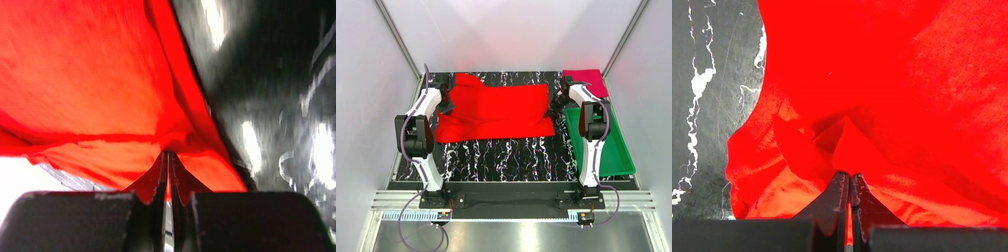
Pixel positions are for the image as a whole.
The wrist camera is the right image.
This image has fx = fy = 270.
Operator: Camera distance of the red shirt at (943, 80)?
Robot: 19.7cm
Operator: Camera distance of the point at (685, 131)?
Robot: 23.1cm
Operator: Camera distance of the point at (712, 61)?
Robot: 20.6cm
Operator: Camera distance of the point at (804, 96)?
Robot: 20.7cm
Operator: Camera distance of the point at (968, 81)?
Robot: 19.6cm
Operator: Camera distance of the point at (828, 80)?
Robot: 20.1cm
